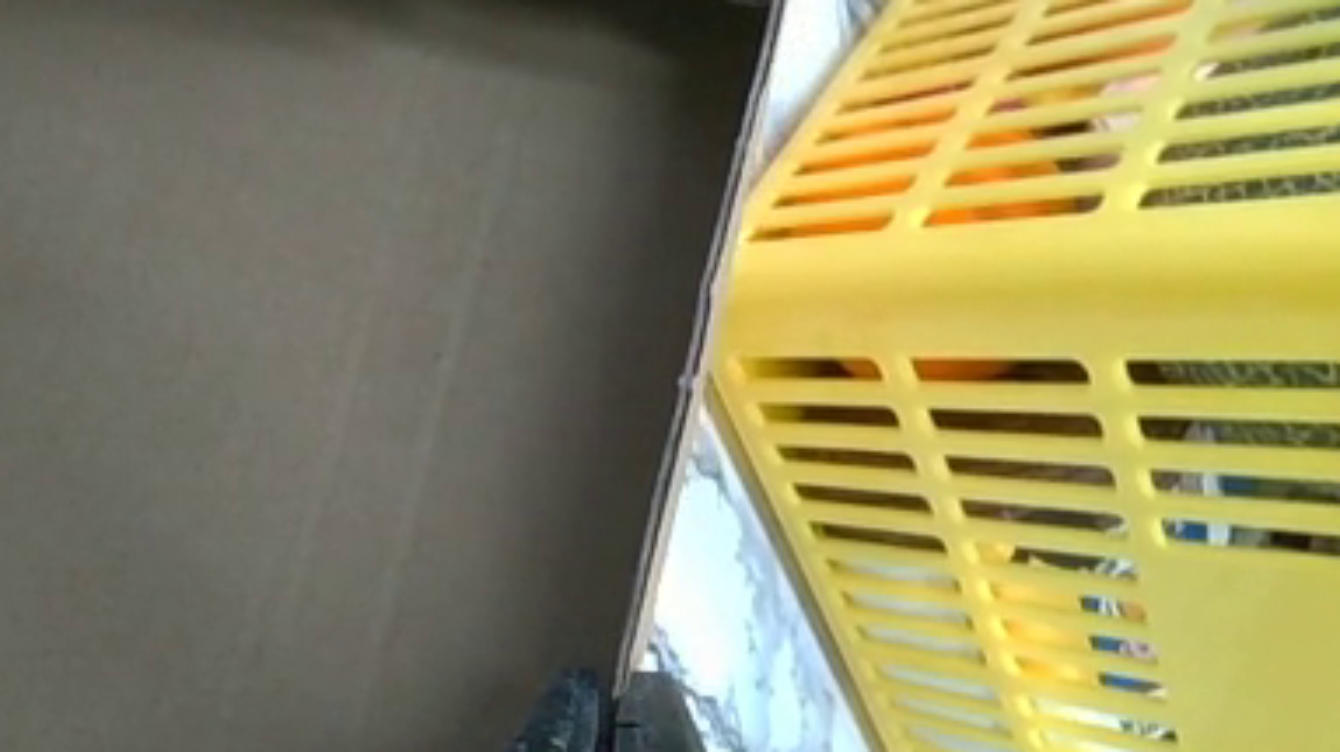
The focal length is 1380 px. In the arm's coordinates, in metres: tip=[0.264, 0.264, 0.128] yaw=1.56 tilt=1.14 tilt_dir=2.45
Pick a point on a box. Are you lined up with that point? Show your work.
Box: pixel (124, 232)
Going straight down, the gripper lands at: (468, 677)
Offset right in the picture ~ -0.019 m
Offset up in the picture ~ 0.053 m
Picture right, in the arm's axes = (cos(yaw), sin(yaw)) = (cos(1.56), sin(1.56)) = (0.011, 1.000)
Picture up, in the arm's axes = (-sin(yaw), cos(yaw)) = (-1.000, 0.011)
Move = offset right * picture right + offset up * picture up = -0.019 * (0.011, 1.000) + 0.053 * (-1.000, 0.011) = (-0.053, -0.018) m
Goal = tip + move = (0.264, 0.264) + (-0.053, -0.018) = (0.211, 0.246) m
Length of the move = sqrt((-0.053)**2 + (-0.018)**2) = 0.056 m
Lined up (within 0.02 m)? 0.056 >= 0.02, so no
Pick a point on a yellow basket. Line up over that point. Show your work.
Yellow basket: pixel (1254, 320)
Going straight down, the gripper lands at: (468, 677)
Offset right in the picture ~ 0.145 m
Offset up in the picture ~ 0.045 m
Picture right, in the arm's axes = (cos(yaw), sin(yaw)) = (cos(1.56), sin(1.56)) = (0.011, 1.000)
Picture up, in the arm's axes = (-sin(yaw), cos(yaw)) = (-1.000, 0.011)
Move = offset right * picture right + offset up * picture up = 0.145 * (0.011, 1.000) + 0.045 * (-1.000, 0.011) = (-0.043, 0.145) m
Goal = tip + move = (0.264, 0.264) + (-0.043, 0.145) = (0.221, 0.409) m
Length of the move = sqrt((-0.043)**2 + 0.145**2) = 0.151 m
Lined up already (within 0.02 m)? 0.151 >= 0.02, so no
